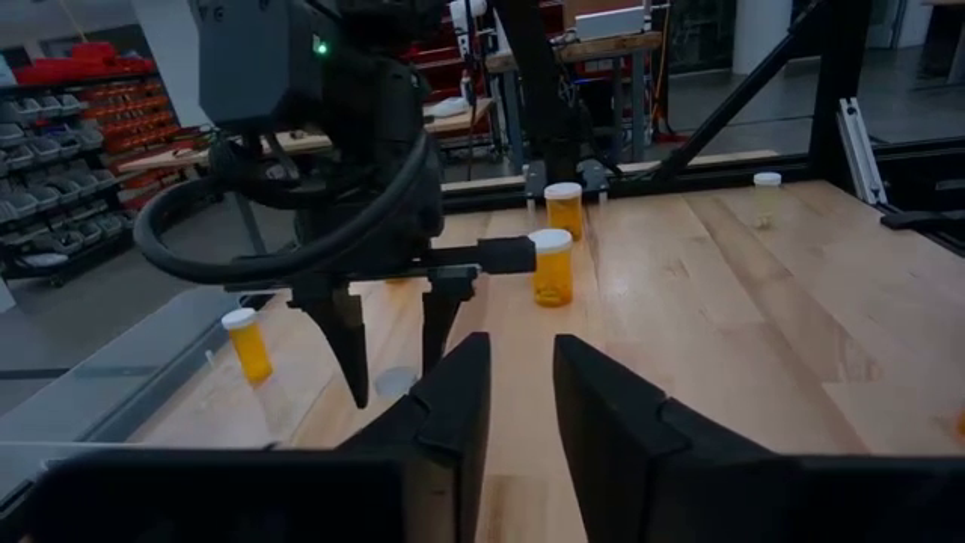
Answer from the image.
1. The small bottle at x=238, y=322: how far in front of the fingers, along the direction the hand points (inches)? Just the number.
10.6
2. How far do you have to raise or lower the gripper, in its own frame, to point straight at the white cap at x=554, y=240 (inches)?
2.7 down
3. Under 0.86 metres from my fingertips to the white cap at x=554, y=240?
Yes
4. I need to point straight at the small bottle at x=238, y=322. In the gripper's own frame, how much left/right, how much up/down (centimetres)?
21.6 to the left, 11.7 down
